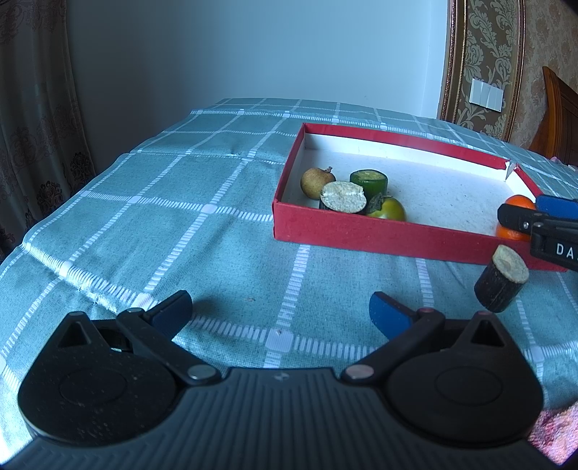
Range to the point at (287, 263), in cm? About 18.4 centimetres
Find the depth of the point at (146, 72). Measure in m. About 0.672 metres
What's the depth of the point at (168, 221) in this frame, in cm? About 22.0 centimetres
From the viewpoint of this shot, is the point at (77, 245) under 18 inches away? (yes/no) Yes
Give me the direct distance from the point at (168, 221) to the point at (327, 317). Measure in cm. About 15.5 centimetres
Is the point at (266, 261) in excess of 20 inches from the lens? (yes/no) No
